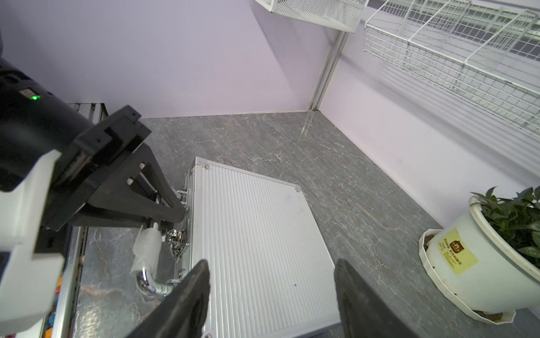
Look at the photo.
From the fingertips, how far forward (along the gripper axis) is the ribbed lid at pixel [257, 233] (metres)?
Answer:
0.161 m
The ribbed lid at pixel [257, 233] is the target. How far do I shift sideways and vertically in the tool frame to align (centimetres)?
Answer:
left by 2.4 cm, then down by 13.9 cm
